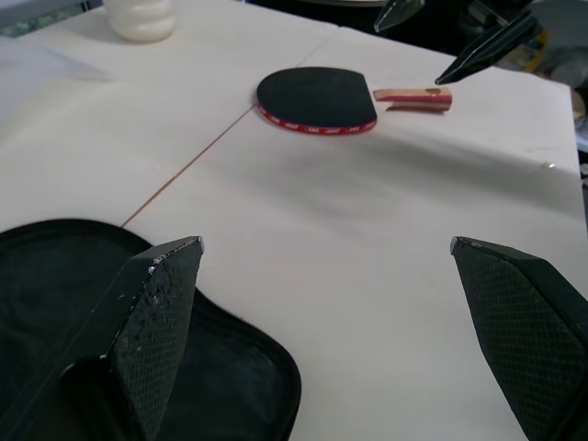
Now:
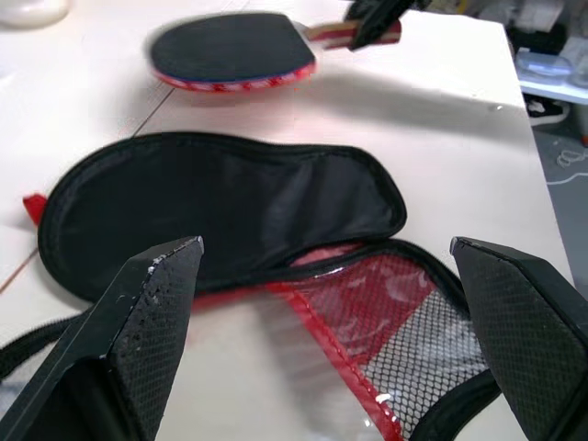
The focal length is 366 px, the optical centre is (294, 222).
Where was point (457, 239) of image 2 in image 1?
on the gripper
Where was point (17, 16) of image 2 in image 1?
[132, 32]
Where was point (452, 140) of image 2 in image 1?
[499, 190]
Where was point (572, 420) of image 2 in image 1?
on the gripper
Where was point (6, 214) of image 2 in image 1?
[101, 193]
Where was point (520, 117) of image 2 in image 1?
[572, 178]
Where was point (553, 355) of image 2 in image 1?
on the gripper
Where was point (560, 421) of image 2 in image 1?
on the gripper
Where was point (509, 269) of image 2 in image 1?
on the gripper
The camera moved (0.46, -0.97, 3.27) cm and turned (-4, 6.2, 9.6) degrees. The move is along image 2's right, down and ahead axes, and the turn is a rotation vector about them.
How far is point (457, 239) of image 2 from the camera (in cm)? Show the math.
Match in image 1: it moves with the camera, so can't triangulate
Estimated depth ≈ 9.8 cm
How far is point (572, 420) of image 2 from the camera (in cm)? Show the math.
Match in image 1: it moves with the camera, so can't triangulate
Estimated depth ≈ 5.9 cm
